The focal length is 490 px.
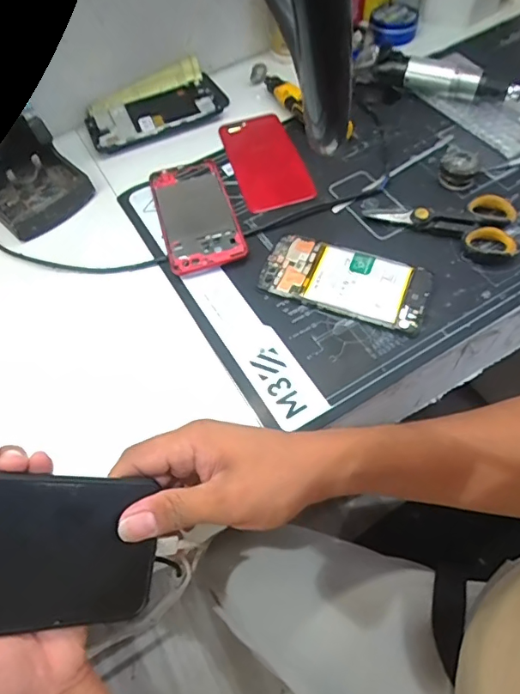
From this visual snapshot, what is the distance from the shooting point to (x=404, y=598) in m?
0.50

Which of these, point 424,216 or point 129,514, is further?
point 424,216

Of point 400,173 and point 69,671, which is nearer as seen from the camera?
point 69,671

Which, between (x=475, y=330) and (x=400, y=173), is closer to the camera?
(x=475, y=330)

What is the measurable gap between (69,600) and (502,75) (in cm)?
74.5

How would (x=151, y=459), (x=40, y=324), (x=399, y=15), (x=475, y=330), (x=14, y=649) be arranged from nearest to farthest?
(x=14, y=649) → (x=151, y=459) → (x=475, y=330) → (x=40, y=324) → (x=399, y=15)

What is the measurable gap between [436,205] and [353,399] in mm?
231

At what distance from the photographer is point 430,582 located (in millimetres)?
523

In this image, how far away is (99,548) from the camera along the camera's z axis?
0.915 ft

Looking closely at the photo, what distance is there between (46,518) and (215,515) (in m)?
0.09

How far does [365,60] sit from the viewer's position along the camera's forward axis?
55.4cm

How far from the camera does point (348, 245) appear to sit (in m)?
0.47

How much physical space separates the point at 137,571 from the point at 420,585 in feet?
1.15

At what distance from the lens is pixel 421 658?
45.2 cm

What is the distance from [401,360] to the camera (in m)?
0.41

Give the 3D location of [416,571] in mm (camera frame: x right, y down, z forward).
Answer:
(172, 247, 543)

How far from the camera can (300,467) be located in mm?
302

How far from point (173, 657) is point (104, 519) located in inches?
34.95

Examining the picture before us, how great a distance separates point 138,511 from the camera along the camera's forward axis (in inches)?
11.22

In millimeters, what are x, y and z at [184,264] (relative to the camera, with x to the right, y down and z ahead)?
(-71, -77, 464)

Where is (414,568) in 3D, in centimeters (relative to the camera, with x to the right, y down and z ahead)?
(17.4, 24.8, 55.5)

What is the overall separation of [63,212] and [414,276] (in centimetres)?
35.4

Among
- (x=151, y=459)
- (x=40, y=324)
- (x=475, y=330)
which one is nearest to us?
(x=151, y=459)
